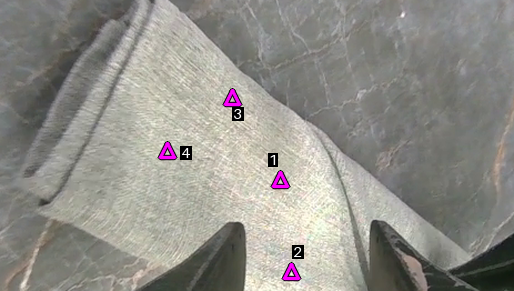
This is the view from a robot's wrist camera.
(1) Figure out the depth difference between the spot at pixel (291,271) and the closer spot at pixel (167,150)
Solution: The difference in camera distance, the spot at pixel (291,271) minus the spot at pixel (167,150), is 1.4 inches.
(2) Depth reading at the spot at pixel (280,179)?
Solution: Measured from the camera, the spot at pixel (280,179) is 8.4 inches away.
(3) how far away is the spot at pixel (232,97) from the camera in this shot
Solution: The estimated depth of the spot at pixel (232,97) from the camera is 7.8 inches.
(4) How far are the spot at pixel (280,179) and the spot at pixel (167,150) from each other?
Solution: The segment joining the spot at pixel (280,179) and the spot at pixel (167,150) has a length of 2.1 inches.
